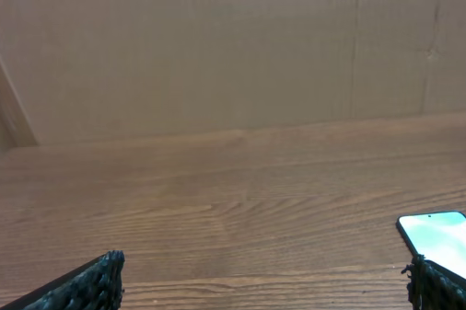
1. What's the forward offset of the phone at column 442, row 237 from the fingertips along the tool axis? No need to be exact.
Around 17 cm.
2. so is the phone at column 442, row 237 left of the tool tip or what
No.
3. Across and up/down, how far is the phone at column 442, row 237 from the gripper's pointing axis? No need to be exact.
Right by 18 cm, down by 13 cm.
